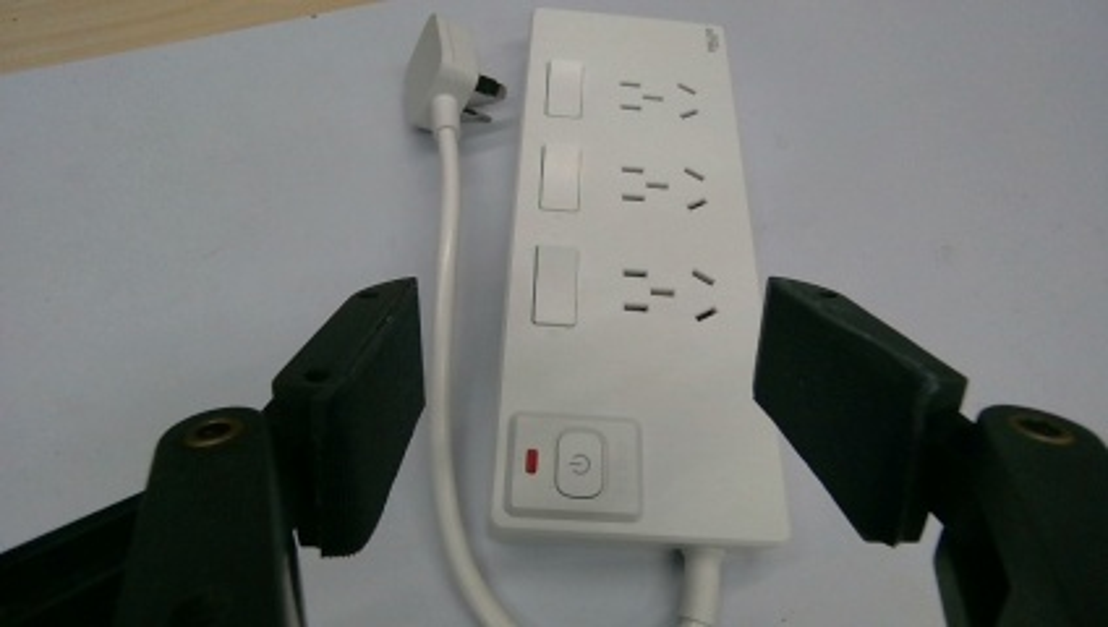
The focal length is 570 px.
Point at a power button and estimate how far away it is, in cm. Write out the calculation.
Position in the image: (578, 461)
Edge pixels: (578, 432), (578, 497)
Span in the image = 497 - 432 = 65 px
Real span: about 1.8 cm
Distance = focal length * real span / span in the image = 570 * 1.8 / 65 = 15.8 cm
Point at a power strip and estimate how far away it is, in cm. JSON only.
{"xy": [641, 275], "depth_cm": 19.0}
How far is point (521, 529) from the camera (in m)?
0.154
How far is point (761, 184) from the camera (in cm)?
24.0
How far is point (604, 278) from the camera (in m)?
0.188
